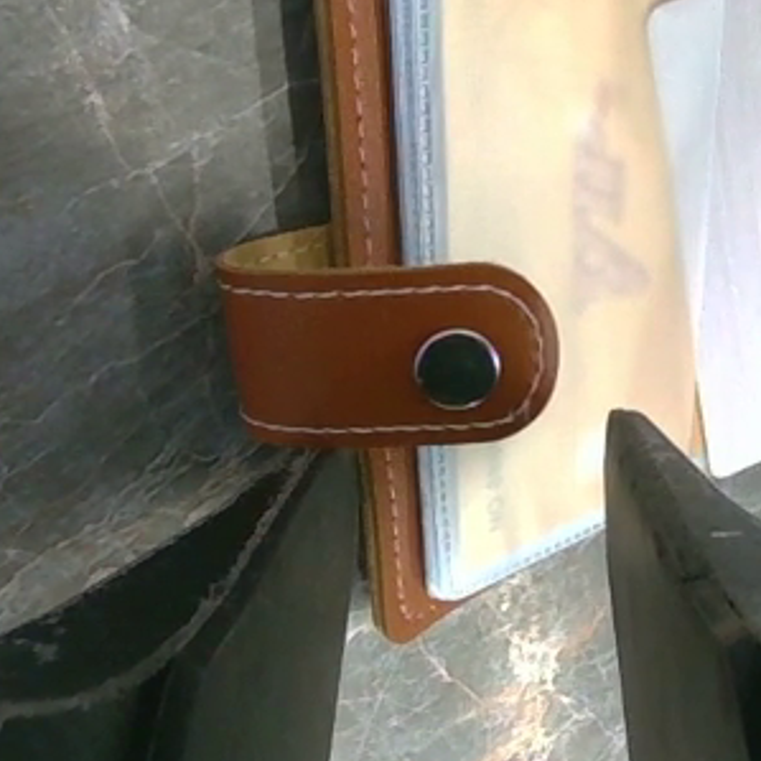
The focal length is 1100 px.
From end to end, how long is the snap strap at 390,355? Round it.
4 centimeters
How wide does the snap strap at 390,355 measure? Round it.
2 centimeters
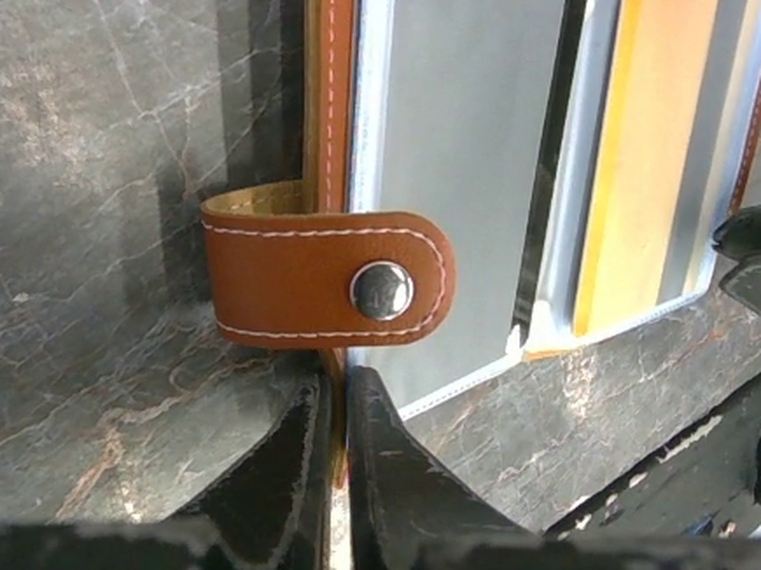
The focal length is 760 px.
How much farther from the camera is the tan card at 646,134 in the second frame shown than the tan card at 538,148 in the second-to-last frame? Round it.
3 centimeters
